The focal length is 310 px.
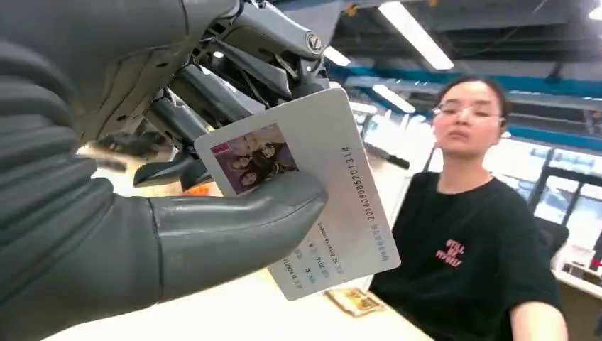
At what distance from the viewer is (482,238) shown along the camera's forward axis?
62.3 centimetres

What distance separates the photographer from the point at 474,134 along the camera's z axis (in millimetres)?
650

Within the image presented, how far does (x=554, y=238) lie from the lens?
0.90m
